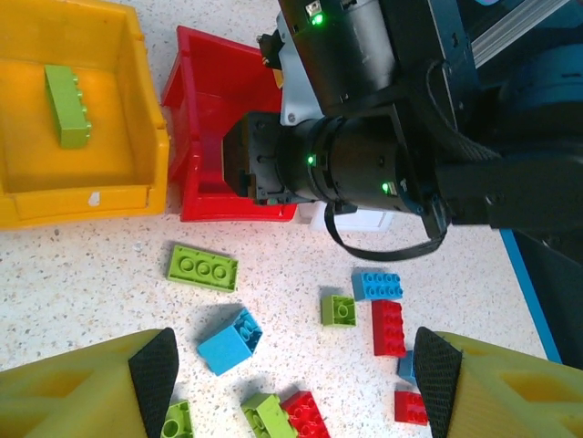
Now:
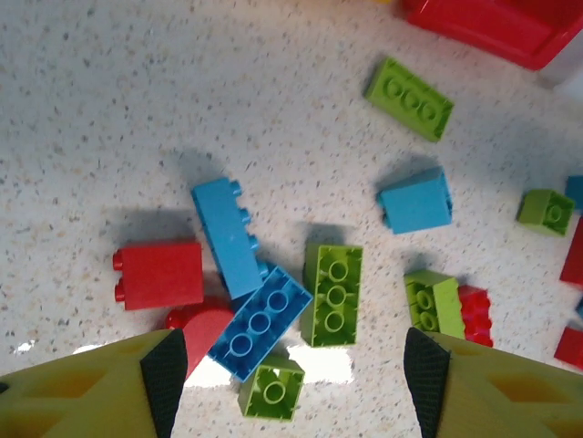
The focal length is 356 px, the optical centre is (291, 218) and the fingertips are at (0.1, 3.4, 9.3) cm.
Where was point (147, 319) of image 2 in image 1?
out of view
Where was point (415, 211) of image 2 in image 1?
[227, 351]
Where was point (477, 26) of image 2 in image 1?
[233, 209]
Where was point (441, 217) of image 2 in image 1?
[244, 352]
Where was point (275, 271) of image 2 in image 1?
out of view
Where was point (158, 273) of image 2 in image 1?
out of view
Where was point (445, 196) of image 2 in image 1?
[247, 332]
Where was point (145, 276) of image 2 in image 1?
out of view
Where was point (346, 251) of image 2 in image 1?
[174, 408]
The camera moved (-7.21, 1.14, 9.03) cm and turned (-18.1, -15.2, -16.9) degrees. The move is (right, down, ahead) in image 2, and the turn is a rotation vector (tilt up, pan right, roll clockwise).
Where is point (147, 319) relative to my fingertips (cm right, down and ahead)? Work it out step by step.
Same point in image 1: out of view, so can't triangulate
Depth ≈ 20.6 cm
Right of the camera = (x - centre x) * depth / focal length = (147 - 291) * 20.6 / 356 = -8.3 cm
Down from the camera = (y - centre y) * depth / focal length = (319 - 218) * 20.6 / 356 = 5.8 cm
Offset = (right, down, depth) - fingertips = (-8.3, 5.8, 20.6) - (0.1, 3.4, 9.3) = (-8.4, 2.4, 11.3) cm
Would closing now pinch that exact spot? no
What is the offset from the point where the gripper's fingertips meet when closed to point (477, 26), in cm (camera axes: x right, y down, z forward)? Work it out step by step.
Same point in image 1: (233, 209)
Lens distortion: small
Without the rotation = (233, 209) rotated by (18.1, 15.2, 16.9) degrees = (350, 90)
Disparity in x = 350 - 477 = -127 px
Pixels from centre = 350 - 291 = 59 px
Depth = (focal length * move right - pixels from centre * move ahead) / disparity = (356 * (-7.21) - 59 * 9.03) / (-127) = (-2566.76 - 532.77) / (-127) = -3099.53 / (-127) = 24.4 cm
Right of the camera ≈ 13.0 cm
Down from the camera ≈ -13.4 cm
Offset = (right, down, depth) - fingertips = (13.0, -13.4, 24.4) - (0.1, 3.4, 9.3) = (12.9, -16.8, 15.1) cm
Would closing now pinch that exact spot? no
